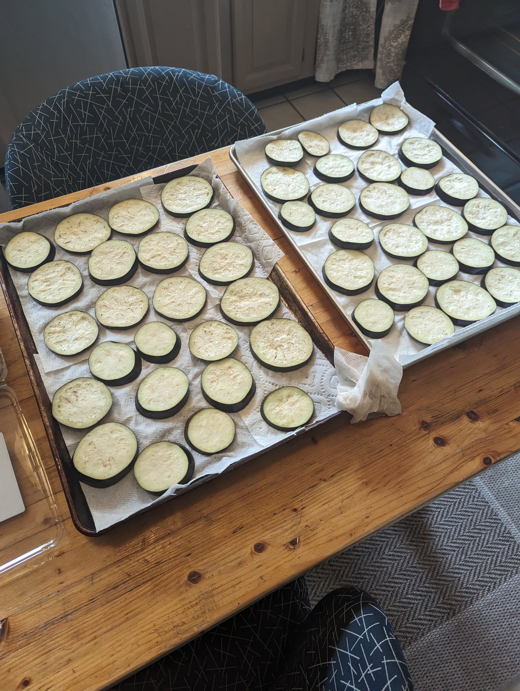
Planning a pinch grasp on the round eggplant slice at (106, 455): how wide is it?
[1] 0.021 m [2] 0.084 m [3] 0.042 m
[2]
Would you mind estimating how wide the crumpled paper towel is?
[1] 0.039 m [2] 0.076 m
[2]
